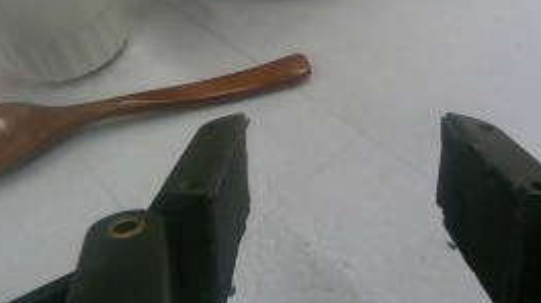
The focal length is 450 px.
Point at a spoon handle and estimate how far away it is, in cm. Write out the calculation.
Location: (285, 70)
Opposite edges: (77, 119), (311, 66)
Span in pixels = sqrt((311 - 77)**2 + (119 - 66)**2) = 240 px
Physical span ~ 10.8 cm
Depth = focal length * physical span / span in pixels = 450 * 10.8 / 240 = 20.2 cm
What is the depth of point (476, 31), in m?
0.232
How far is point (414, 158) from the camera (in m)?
0.183
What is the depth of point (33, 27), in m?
0.191
